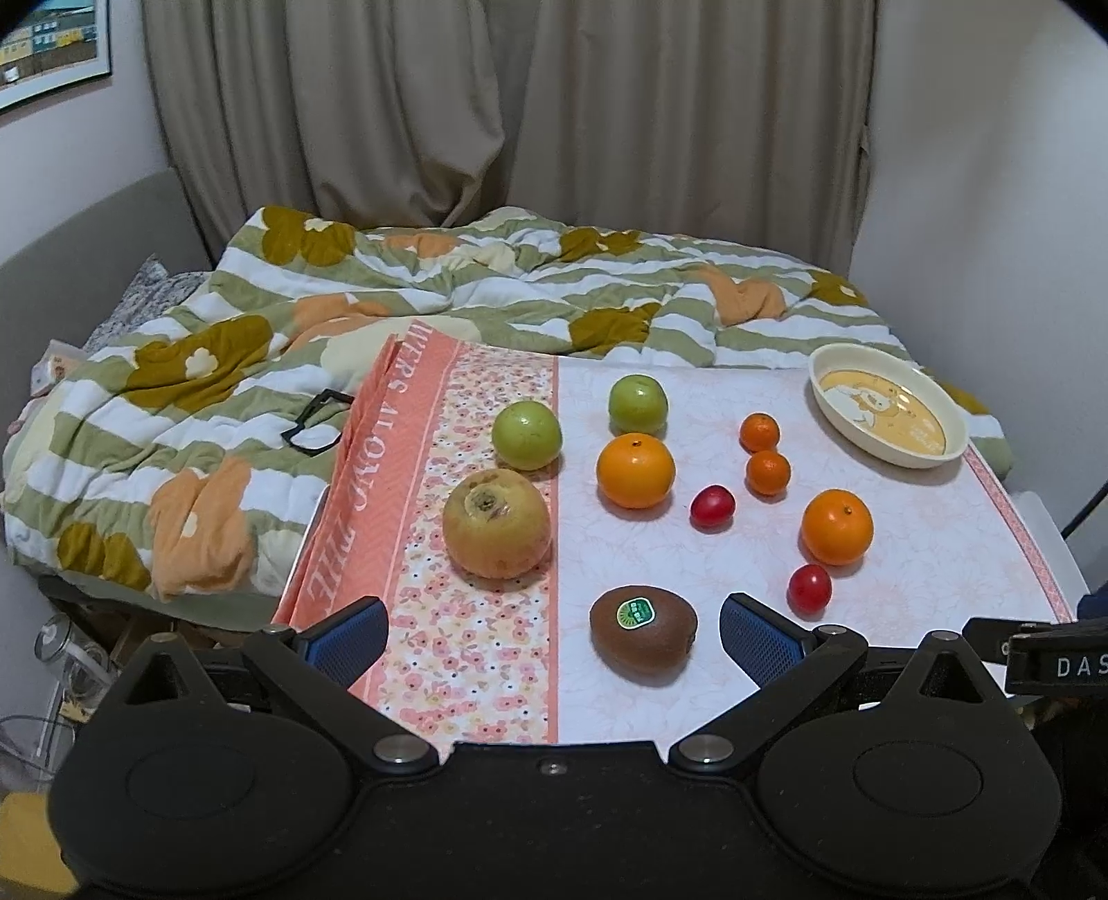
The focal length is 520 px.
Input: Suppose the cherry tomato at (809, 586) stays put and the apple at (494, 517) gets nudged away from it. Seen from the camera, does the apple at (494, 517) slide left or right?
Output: left
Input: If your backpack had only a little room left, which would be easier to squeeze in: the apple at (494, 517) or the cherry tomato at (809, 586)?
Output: the cherry tomato
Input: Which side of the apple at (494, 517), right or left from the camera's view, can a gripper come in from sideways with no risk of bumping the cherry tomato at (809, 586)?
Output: left
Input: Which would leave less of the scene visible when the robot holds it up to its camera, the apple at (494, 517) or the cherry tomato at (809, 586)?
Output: the apple
